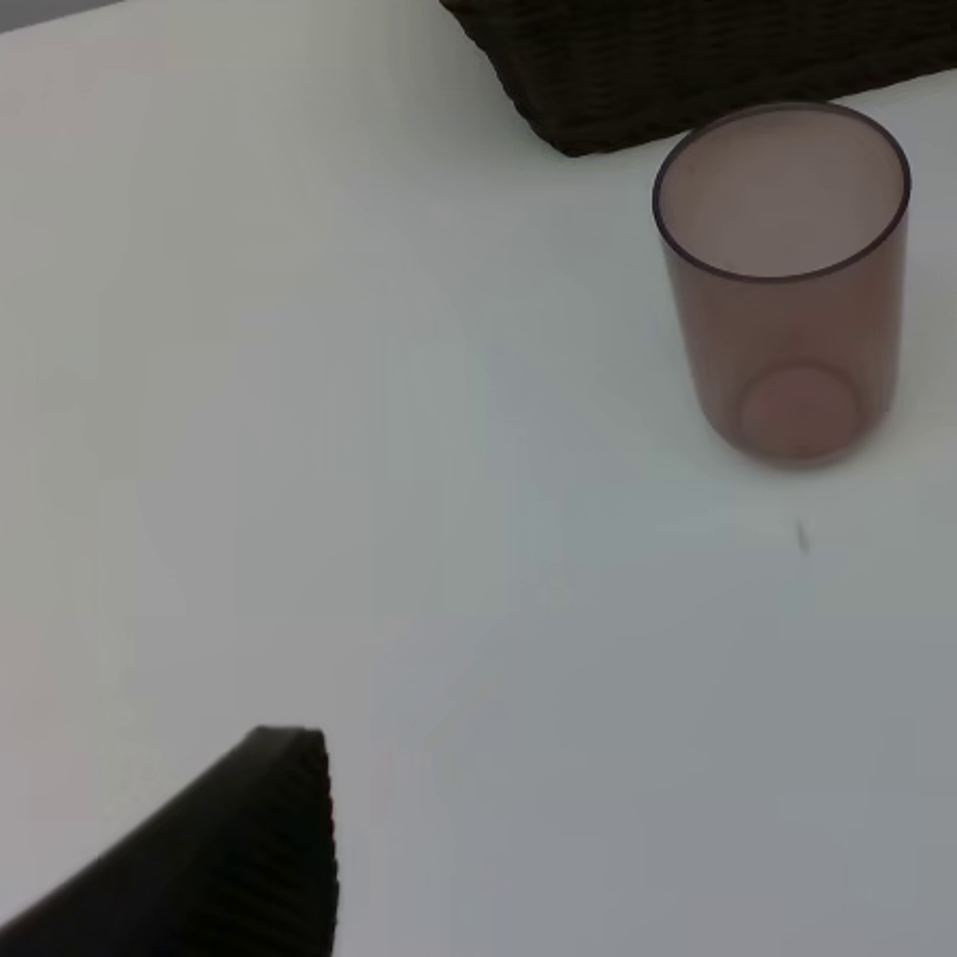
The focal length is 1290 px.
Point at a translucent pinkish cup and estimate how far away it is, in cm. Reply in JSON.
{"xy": [783, 286], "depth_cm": 32.4}
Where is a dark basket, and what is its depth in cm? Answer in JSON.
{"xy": [772, 22], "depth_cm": 45.7}
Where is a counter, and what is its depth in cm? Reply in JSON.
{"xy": [348, 425], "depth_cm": 43.5}
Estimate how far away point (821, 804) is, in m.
0.34
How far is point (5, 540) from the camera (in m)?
0.42
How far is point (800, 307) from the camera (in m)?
0.33
